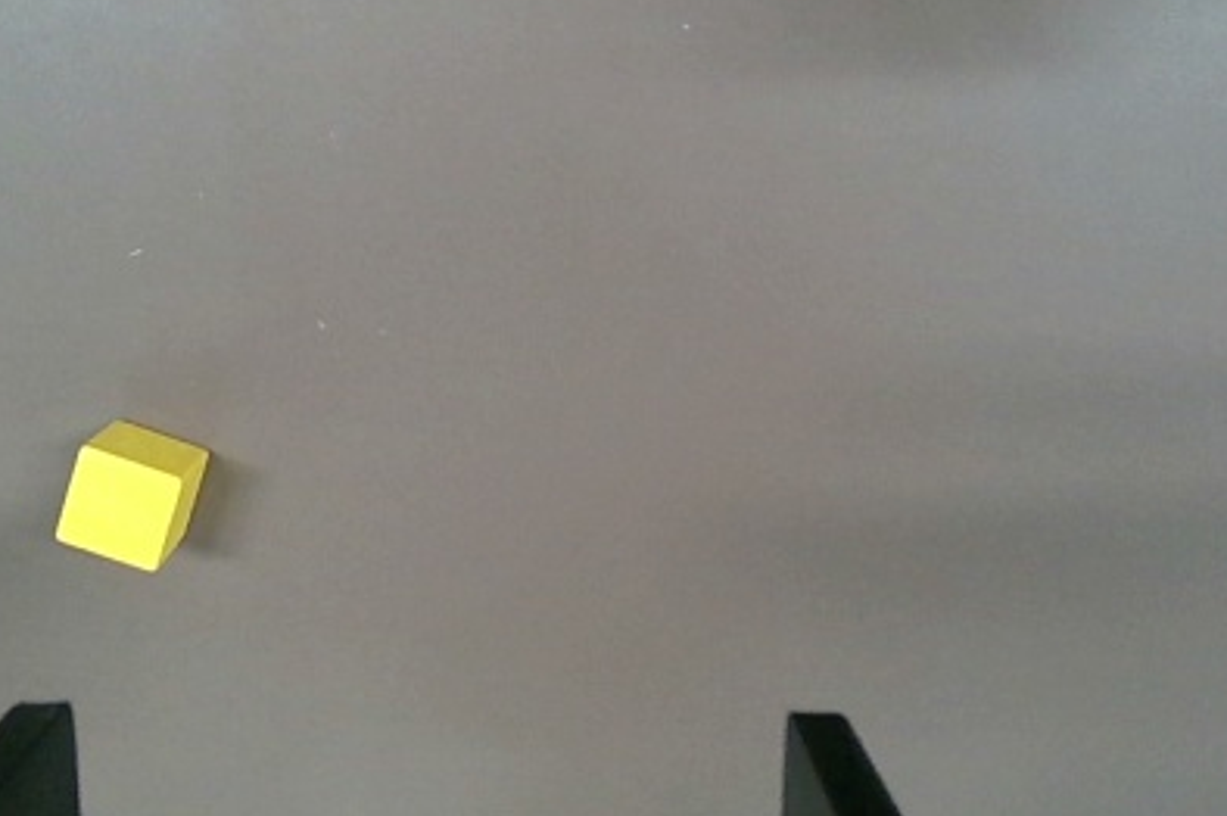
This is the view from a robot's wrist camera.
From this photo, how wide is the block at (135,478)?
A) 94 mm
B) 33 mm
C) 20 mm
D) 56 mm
D) 56 mm
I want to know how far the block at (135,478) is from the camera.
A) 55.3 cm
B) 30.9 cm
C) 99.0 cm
A) 55.3 cm
